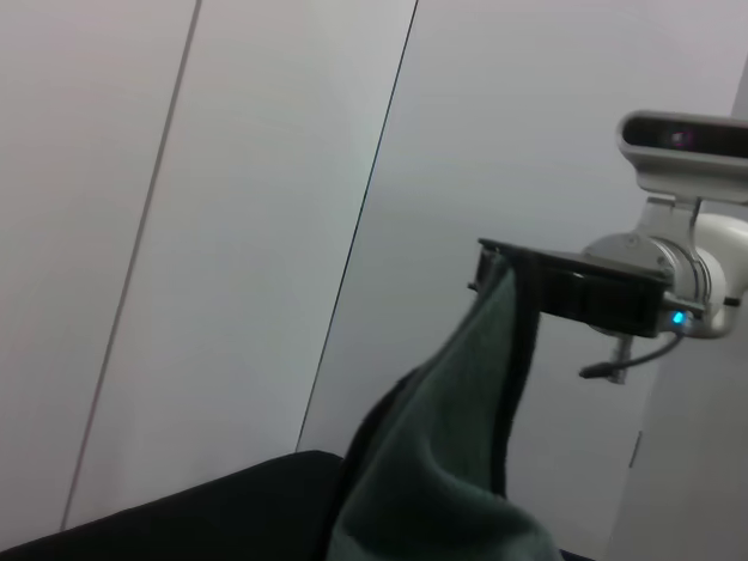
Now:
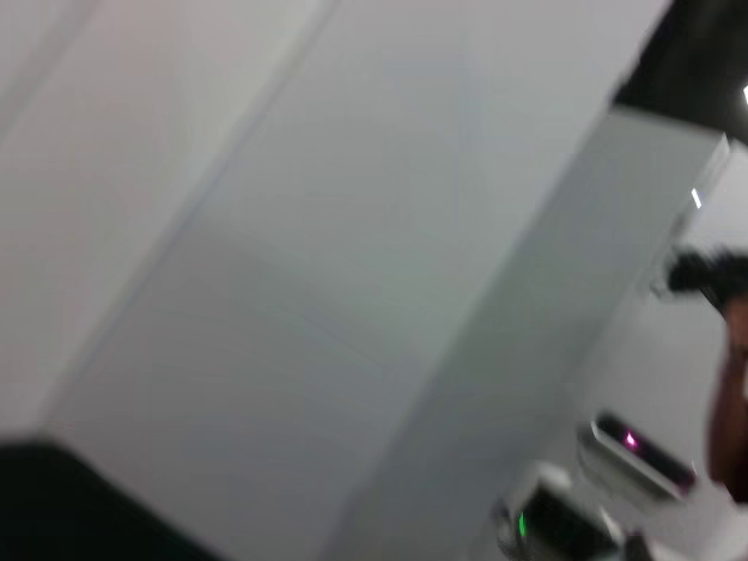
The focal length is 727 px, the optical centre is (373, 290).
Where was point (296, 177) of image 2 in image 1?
[458, 95]
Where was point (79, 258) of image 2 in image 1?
[275, 234]
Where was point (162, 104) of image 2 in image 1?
[306, 54]
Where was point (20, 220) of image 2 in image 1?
[210, 204]
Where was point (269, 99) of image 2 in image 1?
[409, 25]
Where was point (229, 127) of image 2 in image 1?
[377, 65]
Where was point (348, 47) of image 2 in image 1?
out of view
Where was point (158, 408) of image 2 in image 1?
[390, 367]
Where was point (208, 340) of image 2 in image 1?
[419, 287]
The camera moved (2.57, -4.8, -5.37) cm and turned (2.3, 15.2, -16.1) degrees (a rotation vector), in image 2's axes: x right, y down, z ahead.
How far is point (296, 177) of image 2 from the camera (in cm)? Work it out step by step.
Match in image 1: (458, 95)
Lens distortion: small
With the camera's turn undone = (458, 95) rotated by (-2.3, -15.2, 16.1) degrees = (313, 130)
Disparity in y = 130 - 177 = -47 px
Pixels from centre = 130 - 290 = -160 px
Depth = (focal length × move down - pixels from centre × move ahead) / disparity = (727 × (-4.8) - (-160) × (-5.37)) / (-47) = (-3489.6 - 859.2) / (-47) = -4348.8 / (-47) = 92.5 cm
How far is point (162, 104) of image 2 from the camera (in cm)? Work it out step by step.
Match in image 1: (306, 54)
Lens distortion: small
With the camera's turn undone = (306, 54) rotated by (-2.3, -15.2, 16.1) degrees = (176, 38)
Disparity in y = 38 - 104 = -66 px
Pixels from centre = 38 - 290 = -252 px
Depth = (focal length × move down - pixels from centre × move ahead) / disparity = (727 × (-4.8) - (-252) × (-5.37)) / (-66) = (-3489.6 - 1353.24) / (-66) = -4842.84 / (-66) = 73.4 cm
